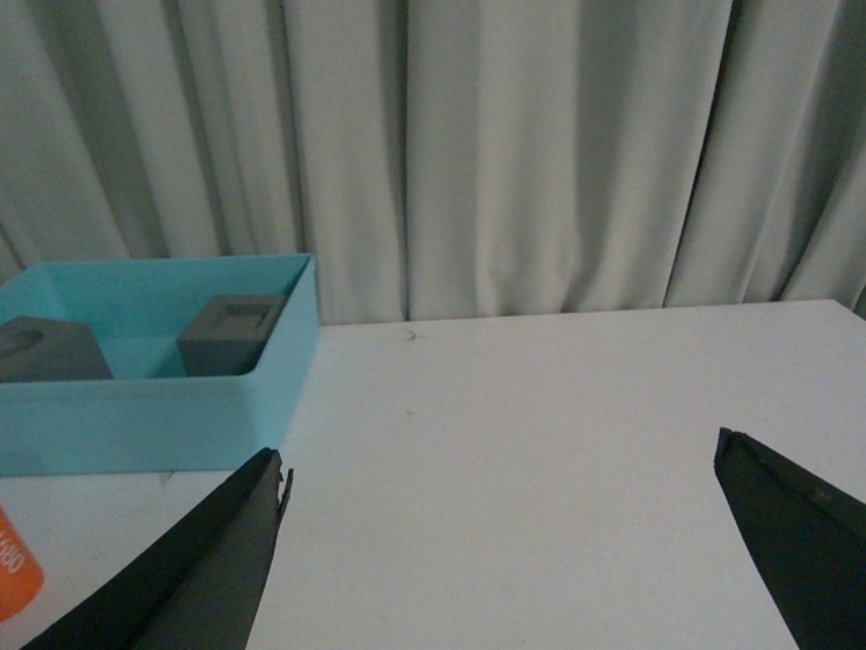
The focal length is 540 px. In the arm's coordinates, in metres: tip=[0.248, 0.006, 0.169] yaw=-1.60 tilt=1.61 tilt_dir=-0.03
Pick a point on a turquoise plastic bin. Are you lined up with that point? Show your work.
Turquoise plastic bin: pixel (226, 423)
Going straight down, the gripper lands: below the picture
Error right in the picture ≈ -0.178 m
Error up in the picture ≈ 0.261 m
Picture right, in the arm's axes = (cos(yaw), sin(yaw)) = (cos(-1.60), sin(-1.60)) = (-0.029, -1.000)
Picture up, in the arm's axes = (-sin(yaw), cos(yaw)) = (1.000, -0.029)
Move = error right · picture right + error up · picture up = -0.178 · (-0.029, -1.000) + 0.261 · (1.000, -0.029) = (0.266, 0.170) m
Goal = tip + move = (0.248, 0.006) + (0.266, 0.170) = (0.514, 0.176) m
Distance to move = √(0.266² + 0.170²) = 0.316 m
Lined up (within 0.02 m)? 0.316 ≥ 0.02, so no
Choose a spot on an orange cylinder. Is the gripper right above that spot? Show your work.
Orange cylinder: pixel (22, 578)
Going straight down, the gripper lands: below the picture
Error right in the picture ≈ -0.289 m
Error up in the picture ≈ 0.158 m
Picture right, in the arm's axes = (cos(yaw), sin(yaw)) = (cos(-1.60), sin(-1.60)) = (-0.029, -1.000)
Picture up, in the arm's axes = (-sin(yaw), cos(yaw)) = (1.000, -0.029)
Move = error right · picture right + error up · picture up = -0.289 · (-0.029, -1.000) + 0.158 · (1.000, -0.029) = (0.166, 0.284) m
Goal = tip + move = (0.248, 0.006) + (0.166, 0.284) = (0.414, 0.290) m
Distance to move = √(0.166² + 0.284²) = 0.329 m
Lined up (within 0.02 m)? 0.329 ≥ 0.02, so no
